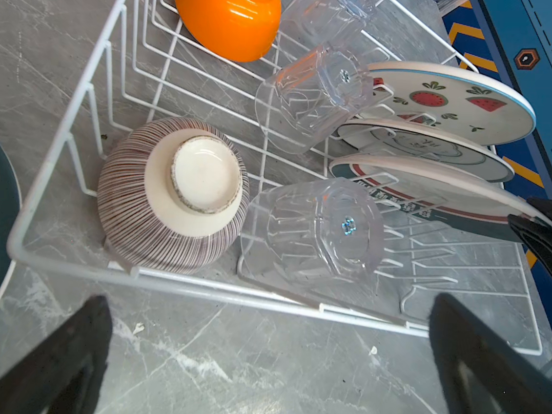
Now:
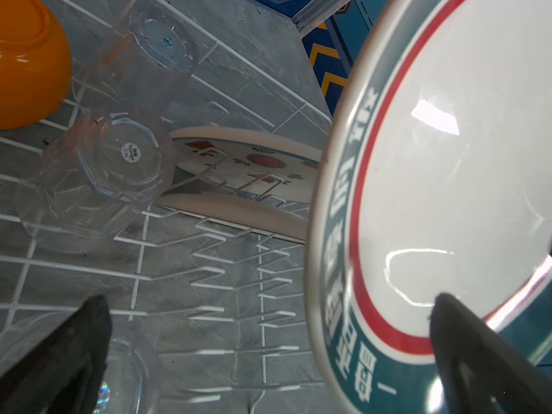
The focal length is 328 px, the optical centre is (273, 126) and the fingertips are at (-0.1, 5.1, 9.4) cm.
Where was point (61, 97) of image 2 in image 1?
[271, 41]
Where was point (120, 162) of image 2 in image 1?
[339, 82]
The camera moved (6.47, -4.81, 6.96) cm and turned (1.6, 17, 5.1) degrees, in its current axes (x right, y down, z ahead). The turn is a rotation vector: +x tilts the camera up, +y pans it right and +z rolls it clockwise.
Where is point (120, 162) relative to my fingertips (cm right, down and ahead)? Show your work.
Same point in image 1: (339, 82)
Lens distortion: small
With the camera's turn undone = (339, 82) rotated by (-1.6, -17, -5.1) degrees = (237, 91)
Shift in x = 237 - 120 = 117 px
Pixels from centre = 237 - 273 = -36 px
Depth = (focal length · move right - pixels from centre · move ahead) / shift = (328 · 6.47 - (-36) · 6.96) / 117 = (2122.16 - (-250.56)) / 117 = 2372.72 / 117 = 20.3 cm
Right of the camera = (x - centre x) · depth / focal length = (120 - 273) · 20.3 / 328 = -9.5 cm
Down from the camera = (y - centre y) · depth / focal length = (162 - 126) · 20.3 / 328 = 2.2 cm
Offset = (right, down, depth) - fingertips = (-9.5, 2.2, 20.3) - (-0.1, 5.1, 9.4) = (-9.4, -2.9, 10.9) cm
If I closed now, would that point be between the fingertips? no
